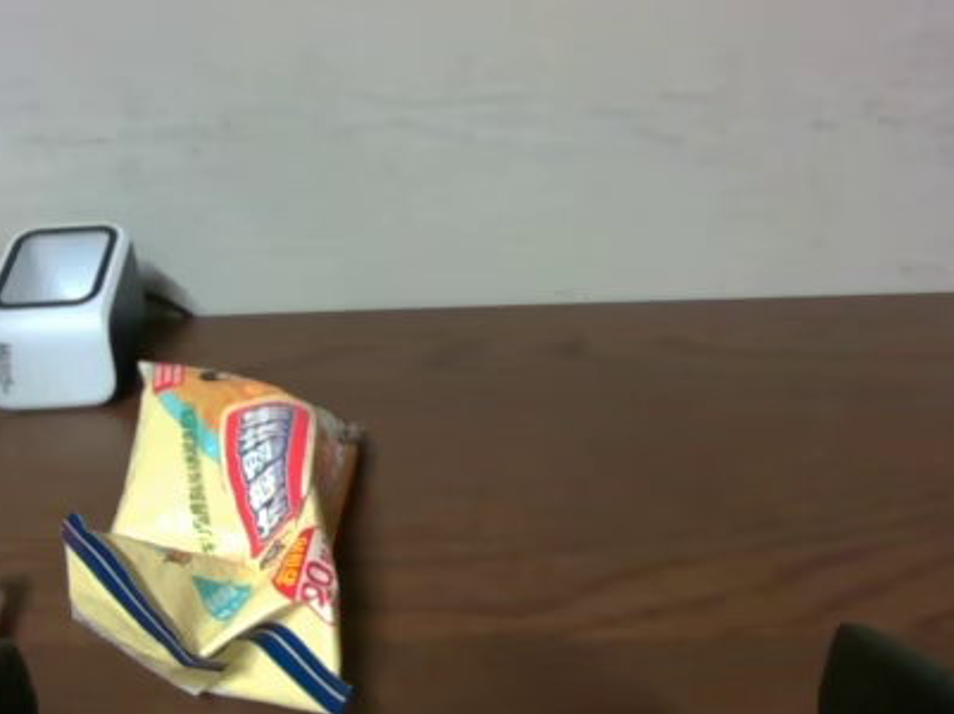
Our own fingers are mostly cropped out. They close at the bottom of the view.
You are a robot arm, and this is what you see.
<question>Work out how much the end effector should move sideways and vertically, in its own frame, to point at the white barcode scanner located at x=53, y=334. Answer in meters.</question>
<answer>left: 0.223 m and down: 0.074 m</answer>
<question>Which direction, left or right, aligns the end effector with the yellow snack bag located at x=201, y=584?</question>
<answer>left</answer>
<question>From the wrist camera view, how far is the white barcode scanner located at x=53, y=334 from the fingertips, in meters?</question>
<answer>0.445 m</answer>
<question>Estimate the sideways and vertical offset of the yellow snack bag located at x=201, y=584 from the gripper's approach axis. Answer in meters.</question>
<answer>left: 0.080 m and down: 0.100 m</answer>
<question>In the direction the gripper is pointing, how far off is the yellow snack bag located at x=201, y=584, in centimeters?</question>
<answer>16.2 cm</answer>
